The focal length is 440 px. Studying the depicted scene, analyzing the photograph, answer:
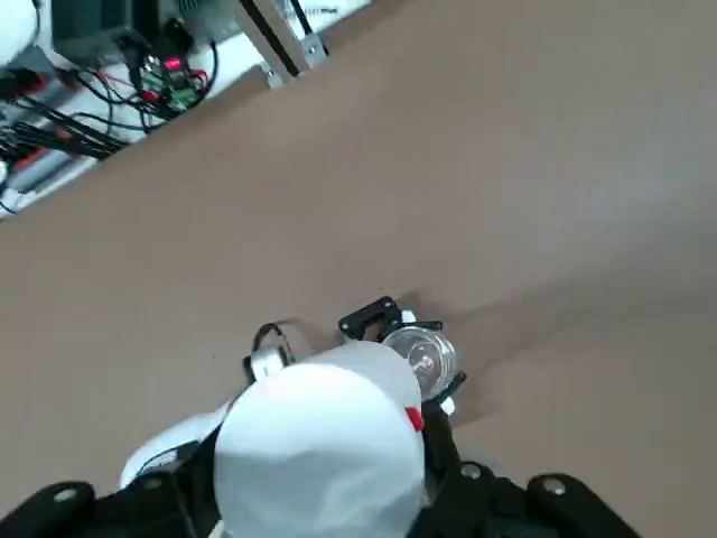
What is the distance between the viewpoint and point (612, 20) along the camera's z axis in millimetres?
442

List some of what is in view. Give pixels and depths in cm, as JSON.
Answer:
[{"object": "white lid", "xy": [318, 447], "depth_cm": 11.4}]

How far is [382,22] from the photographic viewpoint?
496 mm

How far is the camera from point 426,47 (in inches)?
19.00

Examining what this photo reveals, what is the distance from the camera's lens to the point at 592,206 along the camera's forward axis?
0.43 m

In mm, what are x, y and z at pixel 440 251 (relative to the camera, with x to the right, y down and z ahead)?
(86, -20, 460)

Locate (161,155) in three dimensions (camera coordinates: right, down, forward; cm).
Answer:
(-24.9, -14.6, 54.3)

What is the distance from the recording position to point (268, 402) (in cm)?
11.8

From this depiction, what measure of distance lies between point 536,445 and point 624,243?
0.22 metres

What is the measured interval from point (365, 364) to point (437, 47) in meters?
0.45

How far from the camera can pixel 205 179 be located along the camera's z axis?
526 millimetres

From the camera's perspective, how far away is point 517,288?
1.447 ft

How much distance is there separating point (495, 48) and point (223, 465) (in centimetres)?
49.1

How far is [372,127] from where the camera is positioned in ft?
1.60

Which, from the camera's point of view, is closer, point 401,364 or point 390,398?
point 390,398

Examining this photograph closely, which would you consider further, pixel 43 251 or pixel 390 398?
pixel 43 251

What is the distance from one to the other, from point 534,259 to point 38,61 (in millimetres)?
659

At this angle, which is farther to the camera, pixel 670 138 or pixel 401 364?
pixel 670 138
